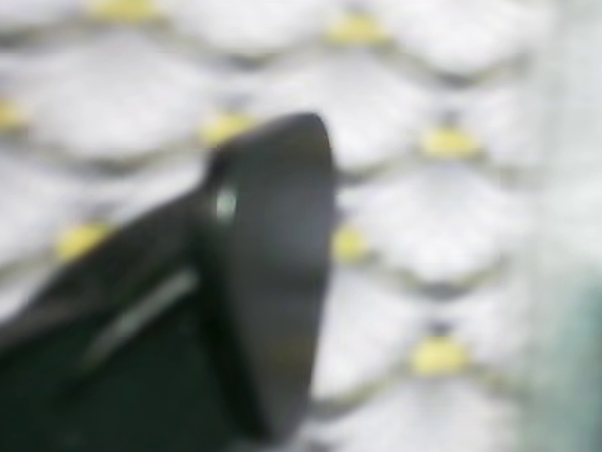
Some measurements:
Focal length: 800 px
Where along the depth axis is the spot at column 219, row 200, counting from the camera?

88 millimeters

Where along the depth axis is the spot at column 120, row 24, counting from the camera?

148 millimeters

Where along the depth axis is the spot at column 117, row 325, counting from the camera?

82 millimeters

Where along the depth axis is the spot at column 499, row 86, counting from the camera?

147 millimeters

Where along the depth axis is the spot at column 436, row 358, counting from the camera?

141 millimeters

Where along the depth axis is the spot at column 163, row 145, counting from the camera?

143 millimeters

